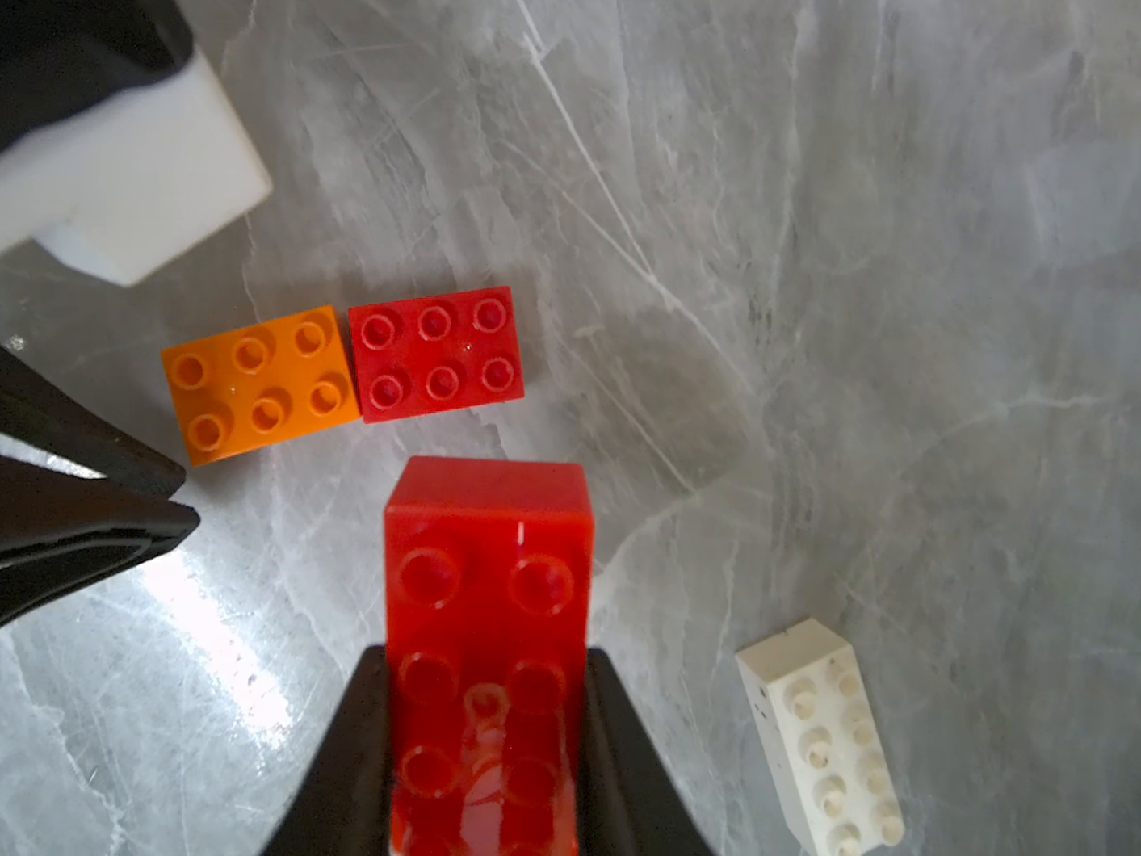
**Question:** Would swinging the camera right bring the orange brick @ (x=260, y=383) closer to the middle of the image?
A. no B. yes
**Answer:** A

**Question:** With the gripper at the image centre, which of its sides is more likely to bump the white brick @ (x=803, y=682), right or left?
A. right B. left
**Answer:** A

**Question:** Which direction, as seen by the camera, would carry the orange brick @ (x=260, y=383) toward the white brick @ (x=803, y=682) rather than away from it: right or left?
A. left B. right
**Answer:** B

